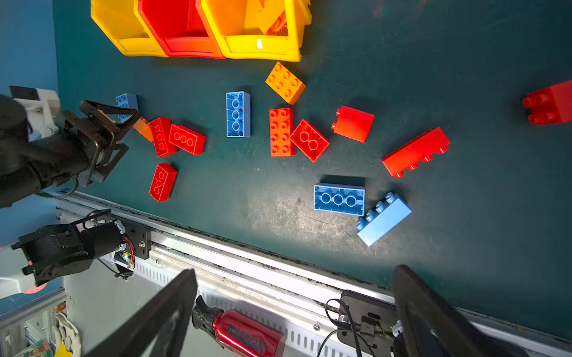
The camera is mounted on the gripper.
A vertical partition drawn in the image halfway between the odd-shaped orange lego @ [283, 81] and the blue brick @ [392, 210] splits the picture in two. Which part holds the odd-shaped orange lego @ [283, 81]: right or left?

Left.

If the odd-shaped orange lego @ [283, 81] and the blue brick @ [392, 210] traded places, would the blue brick @ [392, 210] end up to the left or right of the odd-shaped orange lego @ [283, 81]?

Left.

